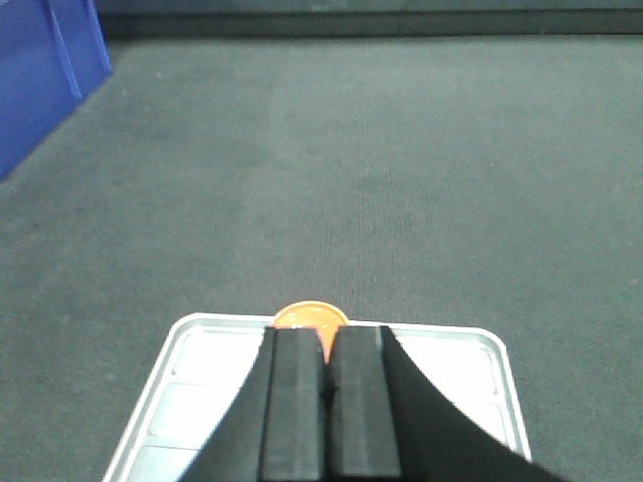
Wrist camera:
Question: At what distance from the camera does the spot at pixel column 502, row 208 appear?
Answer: 46.8 cm.

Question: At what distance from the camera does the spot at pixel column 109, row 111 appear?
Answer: 66.1 cm.

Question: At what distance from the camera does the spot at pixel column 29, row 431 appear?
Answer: 30.5 cm.

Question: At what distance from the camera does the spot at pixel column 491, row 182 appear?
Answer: 50.3 cm.

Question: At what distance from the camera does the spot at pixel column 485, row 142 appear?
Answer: 56.5 cm.

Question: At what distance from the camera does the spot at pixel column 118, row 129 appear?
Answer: 62.1 cm.

